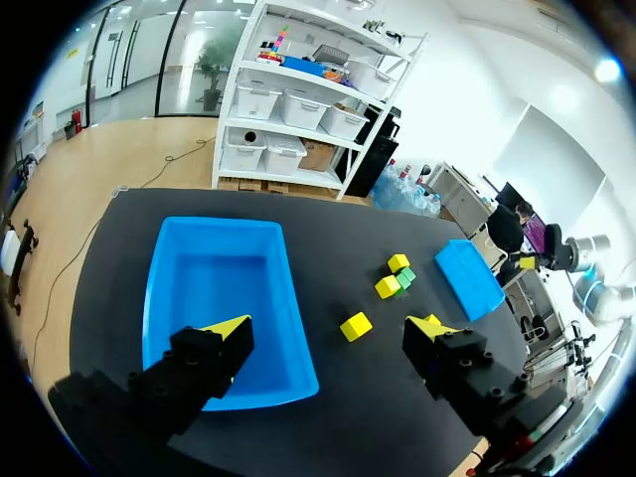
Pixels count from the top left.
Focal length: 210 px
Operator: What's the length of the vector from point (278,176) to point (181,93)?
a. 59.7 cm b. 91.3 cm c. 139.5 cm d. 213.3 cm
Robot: d
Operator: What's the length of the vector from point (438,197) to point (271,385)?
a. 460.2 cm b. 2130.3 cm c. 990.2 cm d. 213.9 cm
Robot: d
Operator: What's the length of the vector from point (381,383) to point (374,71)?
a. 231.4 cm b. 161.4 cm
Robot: b
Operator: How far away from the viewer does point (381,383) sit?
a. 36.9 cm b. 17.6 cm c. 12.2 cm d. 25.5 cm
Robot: d
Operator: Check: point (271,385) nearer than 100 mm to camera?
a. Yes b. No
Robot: b
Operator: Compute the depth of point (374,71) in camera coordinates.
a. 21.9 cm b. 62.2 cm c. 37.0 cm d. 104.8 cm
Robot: d
